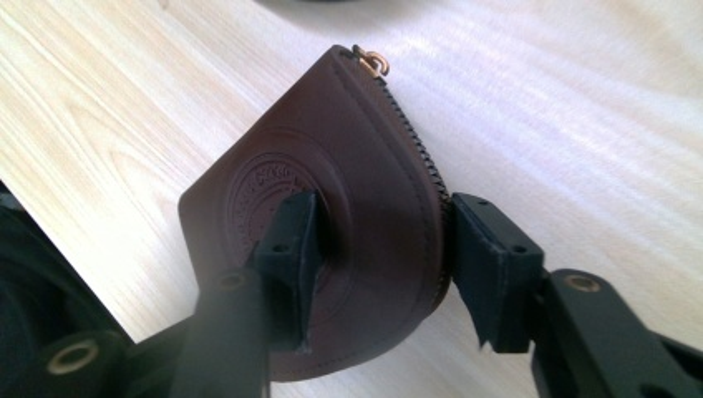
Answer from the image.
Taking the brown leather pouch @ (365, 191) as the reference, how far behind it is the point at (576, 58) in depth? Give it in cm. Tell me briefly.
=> 3 cm, approximately.
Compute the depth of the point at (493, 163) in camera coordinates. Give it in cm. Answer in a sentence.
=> It's 13 cm away.
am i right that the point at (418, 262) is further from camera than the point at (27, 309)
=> no
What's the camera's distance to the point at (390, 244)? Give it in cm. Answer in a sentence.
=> The depth is 9 cm.
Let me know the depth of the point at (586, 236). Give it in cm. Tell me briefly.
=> 12 cm, roughly.
